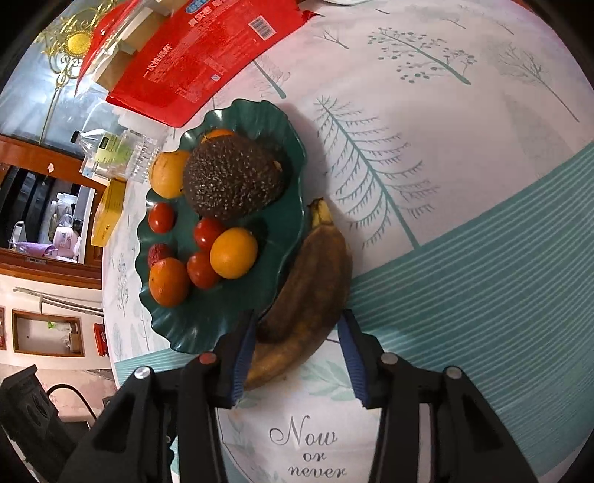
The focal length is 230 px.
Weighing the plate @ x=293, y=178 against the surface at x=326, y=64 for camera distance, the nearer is the plate @ x=293, y=178.
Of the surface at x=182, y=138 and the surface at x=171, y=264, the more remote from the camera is the surface at x=182, y=138.
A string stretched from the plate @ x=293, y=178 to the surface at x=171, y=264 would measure 13 cm.
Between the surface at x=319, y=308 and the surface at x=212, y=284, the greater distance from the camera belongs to the surface at x=212, y=284.
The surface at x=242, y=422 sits 15 cm from the camera.
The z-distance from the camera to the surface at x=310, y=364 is 13 cm.
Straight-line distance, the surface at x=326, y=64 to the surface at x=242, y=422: 34 cm.
